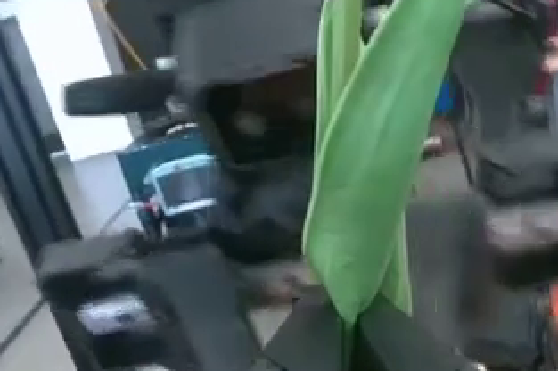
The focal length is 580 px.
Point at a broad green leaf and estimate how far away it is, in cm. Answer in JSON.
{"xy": [385, 106], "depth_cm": 8.9}
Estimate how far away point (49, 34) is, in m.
4.64
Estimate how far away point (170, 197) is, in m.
2.55
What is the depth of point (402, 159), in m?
0.09
